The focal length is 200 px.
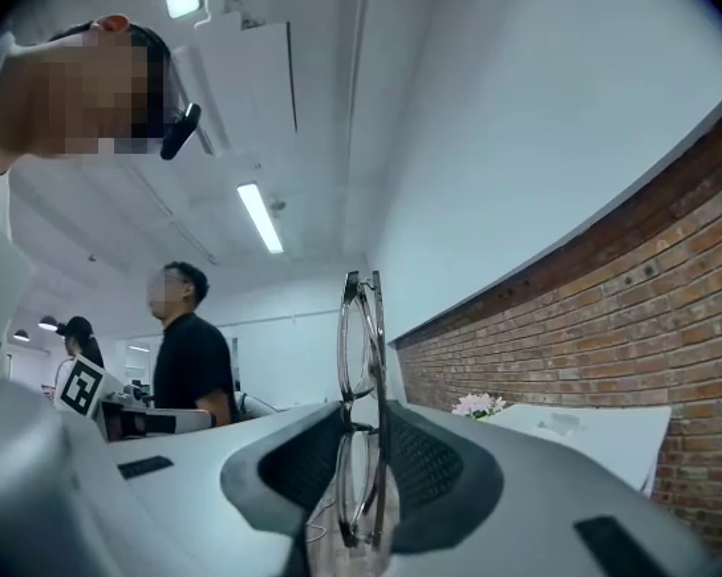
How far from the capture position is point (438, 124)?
3.476ft

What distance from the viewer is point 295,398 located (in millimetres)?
2652

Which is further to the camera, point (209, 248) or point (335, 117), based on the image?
point (209, 248)

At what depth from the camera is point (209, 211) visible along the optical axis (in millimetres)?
2151

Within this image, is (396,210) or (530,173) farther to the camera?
(396,210)

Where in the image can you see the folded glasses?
(361, 346)

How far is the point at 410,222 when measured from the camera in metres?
1.71

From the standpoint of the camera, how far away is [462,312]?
135.1cm

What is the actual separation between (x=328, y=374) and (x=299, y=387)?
485 mm

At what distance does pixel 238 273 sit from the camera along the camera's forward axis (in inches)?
127.37

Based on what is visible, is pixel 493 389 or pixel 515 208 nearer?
pixel 515 208

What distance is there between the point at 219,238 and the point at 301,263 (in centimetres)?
137.6

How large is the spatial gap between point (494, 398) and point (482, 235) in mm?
1009

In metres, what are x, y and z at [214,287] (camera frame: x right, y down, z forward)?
(-2.581, -0.055, 3.107)

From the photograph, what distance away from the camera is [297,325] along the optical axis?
3.05 m

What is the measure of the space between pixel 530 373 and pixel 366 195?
2.36 metres

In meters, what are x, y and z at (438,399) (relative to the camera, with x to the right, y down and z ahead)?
(0.773, 1.108, 1.743)

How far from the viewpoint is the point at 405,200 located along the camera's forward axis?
1746 millimetres
